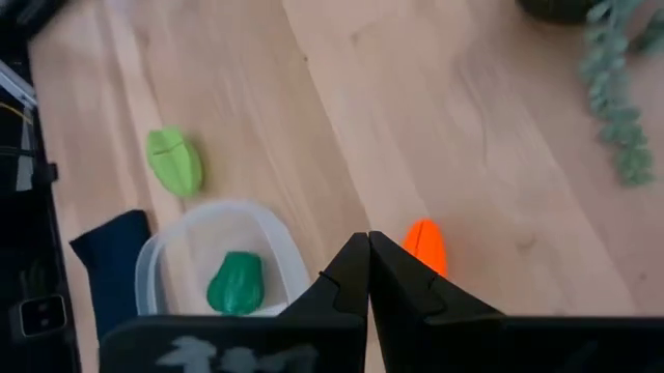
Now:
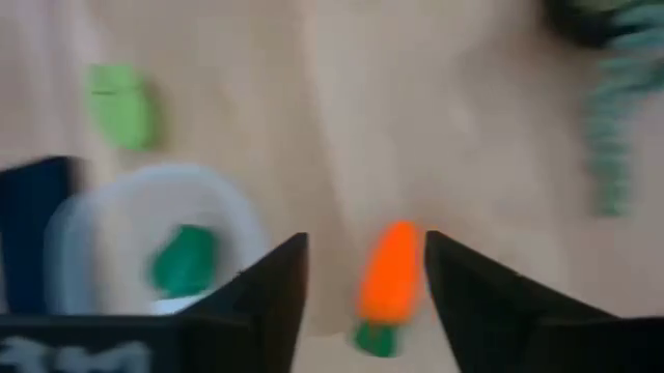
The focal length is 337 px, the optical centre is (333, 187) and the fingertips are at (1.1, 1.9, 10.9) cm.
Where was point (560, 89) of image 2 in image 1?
[554, 71]
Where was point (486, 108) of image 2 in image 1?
[484, 105]
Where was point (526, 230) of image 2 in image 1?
[548, 213]
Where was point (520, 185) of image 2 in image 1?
[533, 171]
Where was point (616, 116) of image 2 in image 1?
[616, 82]
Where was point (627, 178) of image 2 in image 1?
[647, 143]
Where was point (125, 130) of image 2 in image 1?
[178, 179]
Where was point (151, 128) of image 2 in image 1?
[199, 175]
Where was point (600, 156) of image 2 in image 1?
[610, 127]
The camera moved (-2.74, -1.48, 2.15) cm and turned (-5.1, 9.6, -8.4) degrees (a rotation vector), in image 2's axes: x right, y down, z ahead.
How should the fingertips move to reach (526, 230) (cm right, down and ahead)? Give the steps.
Same point in image 1: (548, 213)
Lens distortion: small
Without the rotation = (548, 213) rotated by (5.1, -9.6, 8.4) degrees = (471, 207)
Disparity in x = 471 - 526 = -55 px
Pixels from centre = 471 - 333 = 138 px
Depth = (focal length * move right - pixels from centre * move ahead) / disparity = (337 * (-2.74) - 138 * 2.15) / (-55) = (-923.38 - 296.7) / (-55) = -1220.08 / (-55) = 22.2 cm
Right of the camera = (x - centre x) * depth / focal length = (526 - 333) * 22.2 / 337 = 12.7 cm
Down from the camera = (y - centre y) * depth / focal length = (230 - 187) * 22.2 / 337 = 2.8 cm
Offset = (right, down, depth) - fingertips = (12.7, 2.8, 22.2) - (1.1, 1.9, 10.9) = (11.6, 0.9, 11.3) cm
Between the fingers? no
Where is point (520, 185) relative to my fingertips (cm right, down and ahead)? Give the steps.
Same point in image 1: (533, 171)
Lens distortion: small
Without the rotation = (533, 171) rotated by (5.1, -9.6, 8.4) degrees = (466, 167)
Disparity in x = 466 - 520 = -54 px
Pixels from centre = 466 - 333 = 133 px
Depth = (focal length * move right - pixels from centre * move ahead) / disparity = (337 * (-2.74) - 133 * 2.15) / (-54) = (-923.38 - 285.95) / (-54) = -1209.33 / (-54) = 22.4 cm
Right of the camera = (x - centre x) * depth / focal length = (520 - 333) * 22.4 / 337 = 12.4 cm
Down from the camera = (y - centre y) * depth / focal length = (185 - 187) * 22.4 / 337 = -0.1 cm
Offset = (right, down, depth) - fingertips = (12.4, -0.1, 22.4) - (1.1, 1.9, 10.9) = (11.3, -2.0, 11.5) cm
Between the fingers? no
